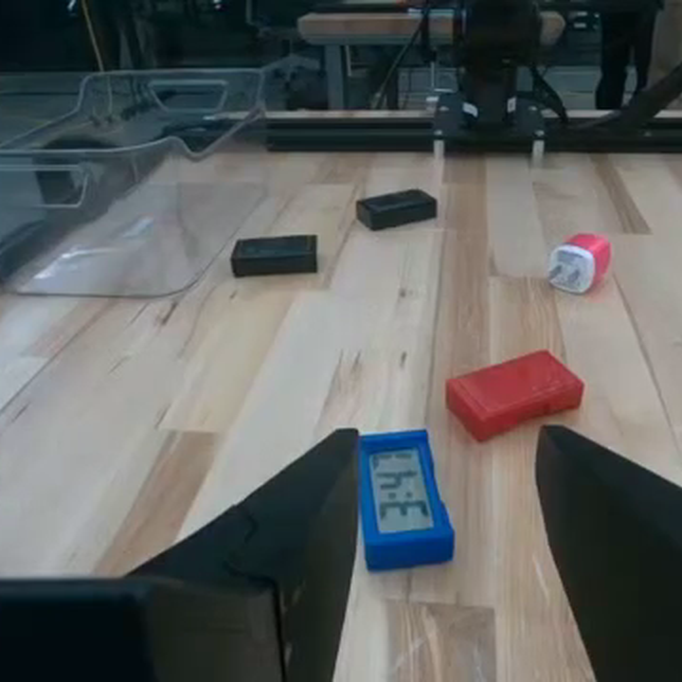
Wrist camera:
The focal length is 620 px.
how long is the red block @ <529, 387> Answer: 0.065 metres
